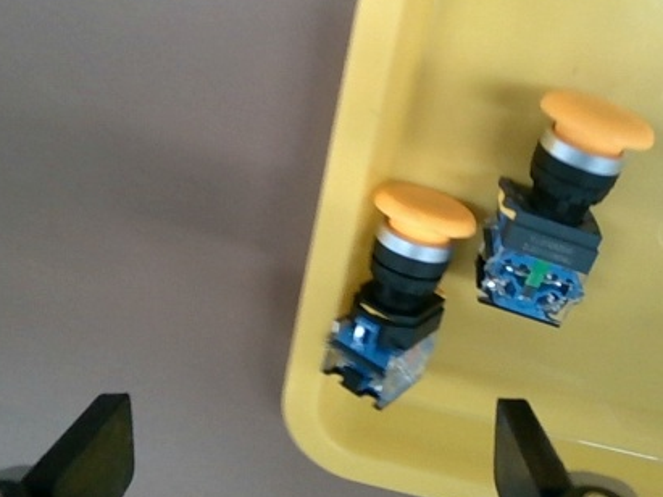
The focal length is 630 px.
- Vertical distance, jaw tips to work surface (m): 0.100
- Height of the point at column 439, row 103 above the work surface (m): 0.000
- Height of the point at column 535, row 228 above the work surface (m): 0.027
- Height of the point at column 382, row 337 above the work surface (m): 0.036
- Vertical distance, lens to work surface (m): 0.233
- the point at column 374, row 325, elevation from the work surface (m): 0.035
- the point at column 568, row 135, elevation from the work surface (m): 0.023
